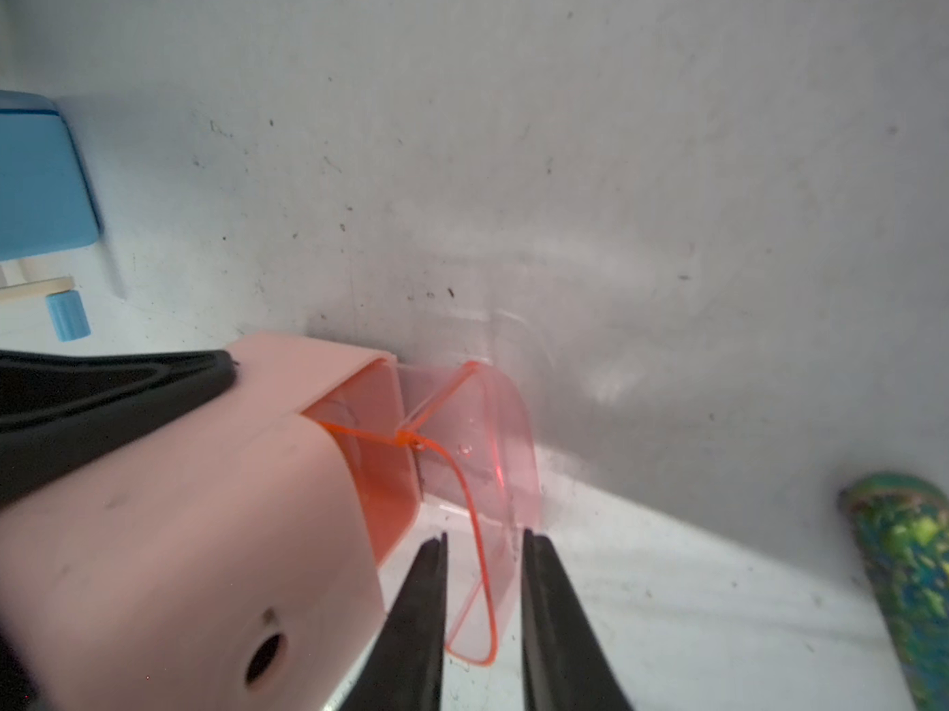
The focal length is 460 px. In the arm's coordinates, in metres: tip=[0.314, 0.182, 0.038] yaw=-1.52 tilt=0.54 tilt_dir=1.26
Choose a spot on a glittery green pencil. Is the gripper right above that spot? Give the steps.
Glittery green pencil: at (900, 513)
Going straight down, the gripper lands at: (536, 491)
Offset right in the picture ≈ 0.065 m
Offset up in the picture ≈ 0.024 m, after correcting for the viewing angle (in raw pixels, the point is below the landing spot)
Picture right, in the arm's axes = (cos(yaw), sin(yaw)) = (cos(-1.52), sin(-1.52)) = (0.051, -0.999)
Picture up, in the arm's axes = (-sin(yaw), cos(yaw)) = (0.999, 0.051)
Move = offset right * picture right + offset up * picture up = 0.065 * (0.051, -0.999) + 0.024 * (0.999, 0.051) = (0.027, -0.064) m
Goal = tip + move = (0.314, 0.182) + (0.027, -0.064) = (0.341, 0.118) m
Length of the move = sqrt(0.027^2 + (-0.064)^2) = 0.069 m
Lined up (within 0.02 m)? 0.069 >= 0.02, so no
